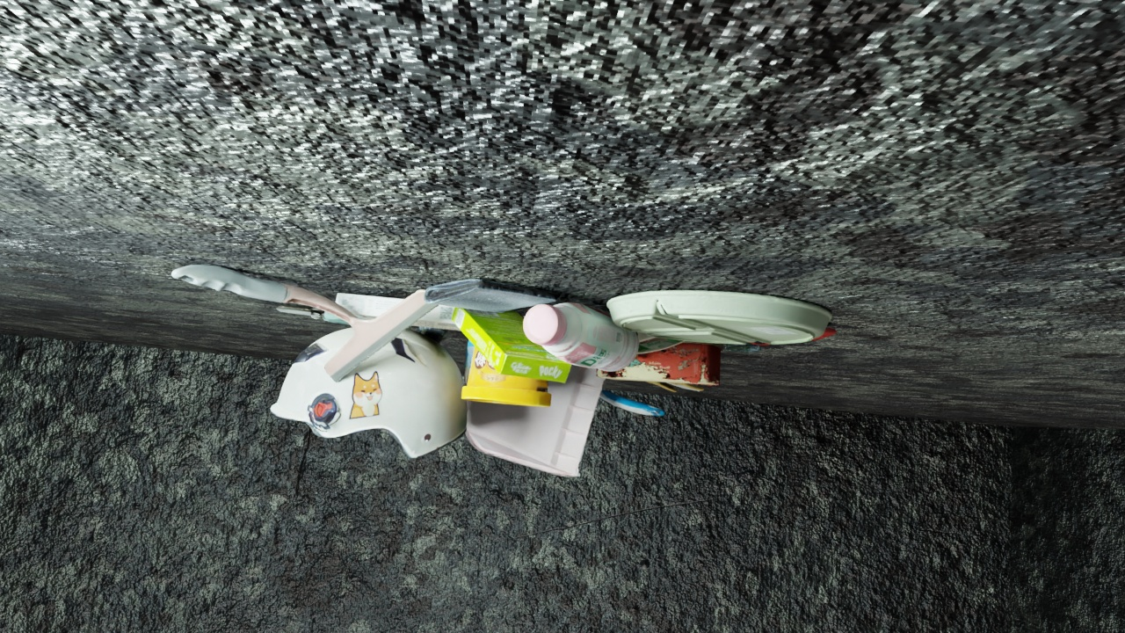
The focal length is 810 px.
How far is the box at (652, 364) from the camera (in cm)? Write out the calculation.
Edges: (597, 372), (720, 372)
True span ≈ 17.5 cm
Apparent span = 720 - 597 = 123 px
Distance from the camera = focal length · true span / apparent span = 810 · 17.5 / 123 = 115.2 cm
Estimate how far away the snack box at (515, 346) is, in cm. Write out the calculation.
Edges: (454, 308), (566, 380)
True span ≈ 15.2 cm
Apparent span = √((566 - 454)² + (380 - 308)²) = 133 px
Distance from the camera = focal length · true span / apparent span = 810 · 15.2 / 133 = 92.6 cm
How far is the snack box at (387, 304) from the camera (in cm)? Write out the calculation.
Edges: (322, 317), (457, 327)
True span ≈ 17.0 cm
Apparent span = √((457 - 322)² + (327 - 317)²) = 135 px
Distance from the camera = focal length · true span / apparent span = 810 · 17.0 / 135 = 102.0 cm
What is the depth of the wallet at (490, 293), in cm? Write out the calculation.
Edges: (436, 285), (552, 303)
True span ≈ 12.3 cm
Apparent span = √((552 - 436)² + (303 - 285)²) = 117 px
Distance from the camera = focal length · true span / apparent span = 810 · 12.3 / 117 = 85.2 cm
